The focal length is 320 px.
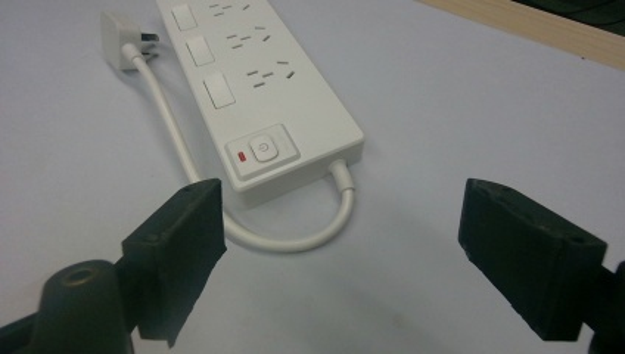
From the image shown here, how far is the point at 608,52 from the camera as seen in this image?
10.76 inches

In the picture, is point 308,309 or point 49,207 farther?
point 49,207

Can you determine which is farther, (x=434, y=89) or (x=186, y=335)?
(x=434, y=89)

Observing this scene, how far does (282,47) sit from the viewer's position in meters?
0.239

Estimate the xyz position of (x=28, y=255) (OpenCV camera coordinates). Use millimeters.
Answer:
(-164, 46, 184)

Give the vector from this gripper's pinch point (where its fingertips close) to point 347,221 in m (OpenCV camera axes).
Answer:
(0.012, 0.021, 0.080)

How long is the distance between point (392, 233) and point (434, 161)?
6.1 centimetres

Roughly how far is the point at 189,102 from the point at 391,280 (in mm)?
192

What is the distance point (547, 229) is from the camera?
0.225 feet

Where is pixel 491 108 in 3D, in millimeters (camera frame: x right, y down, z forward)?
(135, -51, 240)

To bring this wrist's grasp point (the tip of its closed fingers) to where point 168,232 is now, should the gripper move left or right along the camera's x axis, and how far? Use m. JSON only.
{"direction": "left", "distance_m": 0.040}

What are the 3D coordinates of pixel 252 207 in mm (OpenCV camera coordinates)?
(-36, 19, 195)

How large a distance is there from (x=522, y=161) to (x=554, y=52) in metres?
0.130

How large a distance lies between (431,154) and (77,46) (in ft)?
1.013

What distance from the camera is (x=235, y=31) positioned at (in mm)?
248

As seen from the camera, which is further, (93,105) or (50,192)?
(93,105)

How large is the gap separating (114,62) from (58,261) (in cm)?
15.5

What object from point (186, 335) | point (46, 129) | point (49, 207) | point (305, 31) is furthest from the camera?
point (305, 31)

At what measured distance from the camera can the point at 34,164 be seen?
0.707 ft

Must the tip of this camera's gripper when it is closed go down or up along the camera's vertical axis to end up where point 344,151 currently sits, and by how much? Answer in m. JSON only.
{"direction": "up", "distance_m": 0.022}

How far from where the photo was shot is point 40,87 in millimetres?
252

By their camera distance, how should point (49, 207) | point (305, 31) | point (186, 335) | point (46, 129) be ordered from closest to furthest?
point (186, 335) → point (49, 207) → point (46, 129) → point (305, 31)

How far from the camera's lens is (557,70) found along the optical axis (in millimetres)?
260

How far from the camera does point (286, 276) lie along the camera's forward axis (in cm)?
17.7

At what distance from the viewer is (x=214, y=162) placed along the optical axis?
0.711 ft

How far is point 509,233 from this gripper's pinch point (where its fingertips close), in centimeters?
5.3
